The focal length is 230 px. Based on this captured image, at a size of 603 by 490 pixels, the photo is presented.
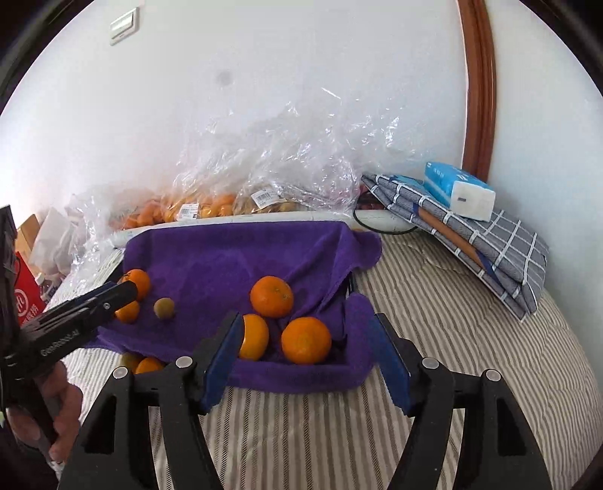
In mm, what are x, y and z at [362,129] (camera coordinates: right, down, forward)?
(76, -168, 268)

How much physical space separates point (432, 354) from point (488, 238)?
0.509ft

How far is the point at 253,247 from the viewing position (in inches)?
12.35

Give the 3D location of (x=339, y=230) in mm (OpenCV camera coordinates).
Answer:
(44, -34, 294)

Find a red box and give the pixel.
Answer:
(26, 302)

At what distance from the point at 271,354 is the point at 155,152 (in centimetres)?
49.3

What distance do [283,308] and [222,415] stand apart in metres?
0.114

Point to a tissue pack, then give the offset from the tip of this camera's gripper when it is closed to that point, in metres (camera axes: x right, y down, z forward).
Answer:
(458, 190), offset (0.233, -0.137, 0.159)

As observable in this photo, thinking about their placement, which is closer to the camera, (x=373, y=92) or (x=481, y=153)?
(x=373, y=92)

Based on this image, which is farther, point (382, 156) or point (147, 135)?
point (147, 135)

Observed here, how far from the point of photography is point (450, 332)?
0.193 m

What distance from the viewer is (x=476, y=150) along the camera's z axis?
395mm

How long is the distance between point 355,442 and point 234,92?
0.537 meters

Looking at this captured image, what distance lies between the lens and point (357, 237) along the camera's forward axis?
0.295m

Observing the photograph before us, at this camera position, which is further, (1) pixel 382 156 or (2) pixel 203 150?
(2) pixel 203 150

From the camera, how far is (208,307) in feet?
0.788

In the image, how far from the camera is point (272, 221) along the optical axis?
31.6cm

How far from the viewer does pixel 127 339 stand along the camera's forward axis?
166 millimetres

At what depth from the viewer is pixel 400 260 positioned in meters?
0.290
